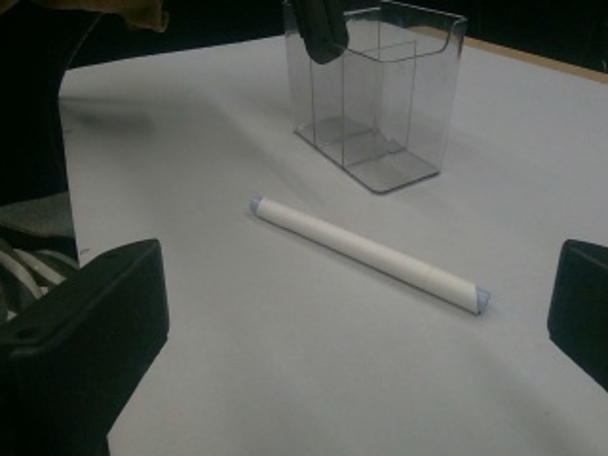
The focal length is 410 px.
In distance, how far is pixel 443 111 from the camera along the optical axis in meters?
0.26

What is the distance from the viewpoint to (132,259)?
0.259 ft

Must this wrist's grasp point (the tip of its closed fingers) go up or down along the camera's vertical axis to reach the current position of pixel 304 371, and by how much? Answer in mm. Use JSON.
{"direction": "down", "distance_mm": 53}

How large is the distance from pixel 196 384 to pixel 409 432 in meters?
0.09

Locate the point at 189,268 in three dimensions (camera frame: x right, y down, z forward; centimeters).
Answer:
(-6.2, 2.2, 22.6)

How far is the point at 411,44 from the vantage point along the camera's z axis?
27.1 cm

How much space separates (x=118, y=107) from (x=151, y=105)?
33 mm

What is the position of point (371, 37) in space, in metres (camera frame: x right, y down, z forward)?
(0.050, -0.143, 0.306)

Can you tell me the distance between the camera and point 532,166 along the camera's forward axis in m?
0.30

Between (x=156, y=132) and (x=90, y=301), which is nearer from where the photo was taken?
(x=90, y=301)

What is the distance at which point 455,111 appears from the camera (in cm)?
38.3

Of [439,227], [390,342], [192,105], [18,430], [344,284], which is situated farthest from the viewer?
[192,105]

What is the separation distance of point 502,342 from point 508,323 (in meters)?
0.01

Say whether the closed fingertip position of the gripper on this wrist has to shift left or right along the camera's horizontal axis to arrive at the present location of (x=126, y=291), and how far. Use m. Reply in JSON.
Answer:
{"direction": "left", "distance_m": 0.043}

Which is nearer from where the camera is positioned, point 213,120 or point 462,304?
point 462,304

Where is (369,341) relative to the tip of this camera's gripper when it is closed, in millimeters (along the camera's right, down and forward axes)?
(18, 44, 70)

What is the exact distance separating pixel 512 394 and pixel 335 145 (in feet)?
0.64

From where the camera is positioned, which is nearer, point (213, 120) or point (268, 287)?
point (268, 287)

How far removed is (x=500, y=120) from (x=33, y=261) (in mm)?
403

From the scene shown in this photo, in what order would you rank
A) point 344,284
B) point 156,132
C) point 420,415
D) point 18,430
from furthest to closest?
1. point 156,132
2. point 344,284
3. point 420,415
4. point 18,430

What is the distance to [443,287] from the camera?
7.67 inches

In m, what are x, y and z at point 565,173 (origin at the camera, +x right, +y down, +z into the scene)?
(0.186, -0.038, 0.288)

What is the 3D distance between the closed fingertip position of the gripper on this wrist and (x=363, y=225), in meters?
0.14

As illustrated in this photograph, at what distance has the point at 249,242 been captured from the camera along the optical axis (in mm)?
242

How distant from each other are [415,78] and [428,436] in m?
0.18

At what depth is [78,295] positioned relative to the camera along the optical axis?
0.07m

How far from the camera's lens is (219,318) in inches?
7.77
